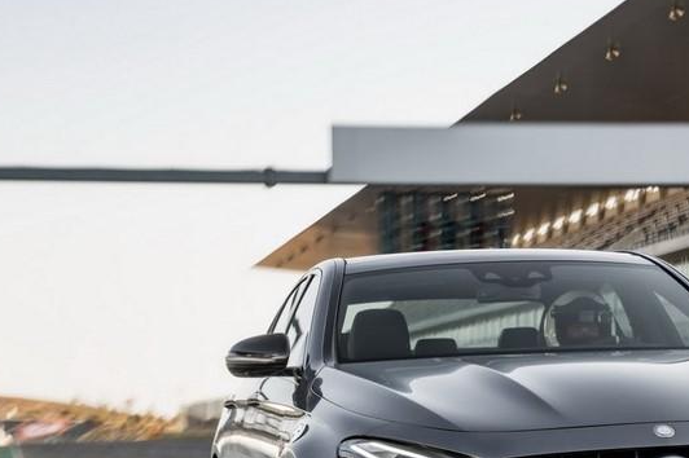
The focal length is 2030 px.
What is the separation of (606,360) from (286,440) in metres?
1.11

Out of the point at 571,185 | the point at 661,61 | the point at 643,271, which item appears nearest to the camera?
the point at 643,271

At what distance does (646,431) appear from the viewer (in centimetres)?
577

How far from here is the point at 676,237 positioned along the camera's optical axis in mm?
67946

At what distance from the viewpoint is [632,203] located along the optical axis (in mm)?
72117

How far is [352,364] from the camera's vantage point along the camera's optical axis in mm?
7055

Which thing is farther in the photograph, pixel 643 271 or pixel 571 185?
pixel 571 185

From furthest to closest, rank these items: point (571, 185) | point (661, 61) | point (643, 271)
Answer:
1. point (661, 61)
2. point (571, 185)
3. point (643, 271)

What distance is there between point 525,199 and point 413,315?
6576cm

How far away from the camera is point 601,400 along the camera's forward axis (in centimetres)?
598

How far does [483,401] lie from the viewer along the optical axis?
6.08 m

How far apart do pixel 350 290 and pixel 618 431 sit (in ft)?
6.83

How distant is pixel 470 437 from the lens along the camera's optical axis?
19.2 ft

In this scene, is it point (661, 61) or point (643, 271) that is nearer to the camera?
point (643, 271)

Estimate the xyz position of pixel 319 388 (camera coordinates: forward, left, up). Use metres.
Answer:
(6.83, 0.08, -0.54)

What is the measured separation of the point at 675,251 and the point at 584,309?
62.3 m

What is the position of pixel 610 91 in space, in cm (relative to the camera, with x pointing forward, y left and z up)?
(5621, -739, 383)

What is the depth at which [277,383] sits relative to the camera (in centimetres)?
763

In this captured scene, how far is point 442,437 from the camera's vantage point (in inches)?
232

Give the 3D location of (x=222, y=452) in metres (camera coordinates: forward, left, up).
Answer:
(8.78, 0.53, -0.96)

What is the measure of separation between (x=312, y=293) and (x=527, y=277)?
90cm

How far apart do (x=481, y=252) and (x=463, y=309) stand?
233mm
